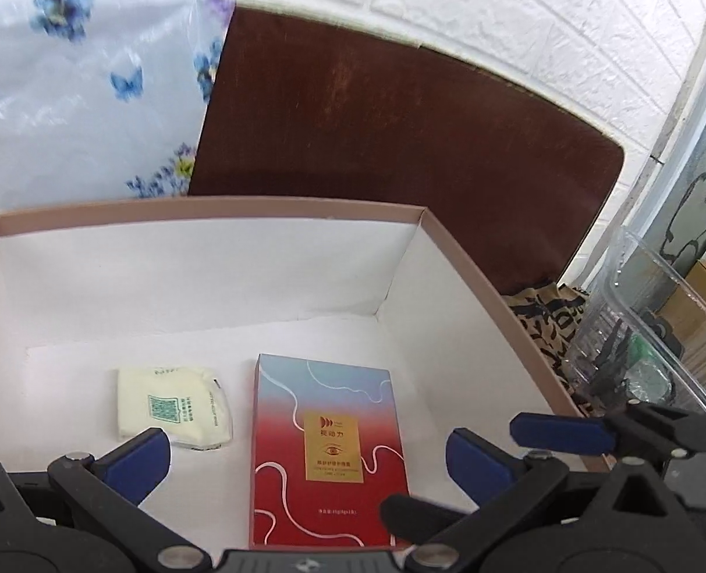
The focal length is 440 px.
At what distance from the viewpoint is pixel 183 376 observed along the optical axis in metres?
0.269

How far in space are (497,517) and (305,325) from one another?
29.2cm

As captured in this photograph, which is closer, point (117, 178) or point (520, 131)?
point (117, 178)

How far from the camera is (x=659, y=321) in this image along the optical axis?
429mm

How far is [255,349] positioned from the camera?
31.6 centimetres

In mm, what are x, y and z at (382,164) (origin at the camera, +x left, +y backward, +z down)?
(-23, -310, -90)

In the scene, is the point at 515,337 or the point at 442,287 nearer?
the point at 515,337

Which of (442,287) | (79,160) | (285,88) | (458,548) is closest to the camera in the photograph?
(458,548)

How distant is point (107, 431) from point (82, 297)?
89mm

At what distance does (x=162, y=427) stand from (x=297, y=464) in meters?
0.086

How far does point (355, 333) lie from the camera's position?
1.197ft

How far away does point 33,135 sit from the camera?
17.8 centimetres

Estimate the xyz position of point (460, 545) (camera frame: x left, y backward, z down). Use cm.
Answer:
(-1.8, -5.9, 4.1)

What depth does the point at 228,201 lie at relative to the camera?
0.249m

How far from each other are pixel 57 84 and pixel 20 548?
0.721 feet

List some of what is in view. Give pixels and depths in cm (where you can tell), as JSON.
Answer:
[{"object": "cream tissue pack", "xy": [171, 410], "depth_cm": 24.6}, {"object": "brown board", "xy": [401, 154], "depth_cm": 31.1}, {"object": "clear container", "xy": [663, 328]}, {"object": "pink-rimmed cardboard box", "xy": [197, 206], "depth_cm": 24.1}, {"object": "floral plastic bag", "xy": [22, 107], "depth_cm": 16.5}]

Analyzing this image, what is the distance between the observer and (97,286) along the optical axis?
0.242 m

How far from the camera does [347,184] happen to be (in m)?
0.307
